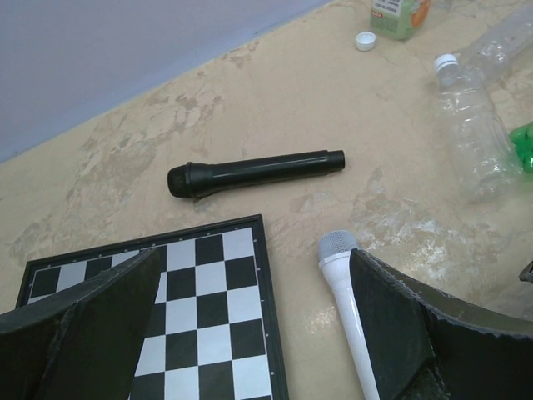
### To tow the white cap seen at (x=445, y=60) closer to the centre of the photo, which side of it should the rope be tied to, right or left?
left

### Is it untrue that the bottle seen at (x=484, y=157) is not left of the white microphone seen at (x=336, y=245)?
no

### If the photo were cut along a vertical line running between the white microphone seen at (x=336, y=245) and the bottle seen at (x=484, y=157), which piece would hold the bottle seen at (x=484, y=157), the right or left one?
right

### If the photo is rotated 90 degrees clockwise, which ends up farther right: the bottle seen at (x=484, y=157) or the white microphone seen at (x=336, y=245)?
the bottle

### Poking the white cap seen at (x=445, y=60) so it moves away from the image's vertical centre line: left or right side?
left

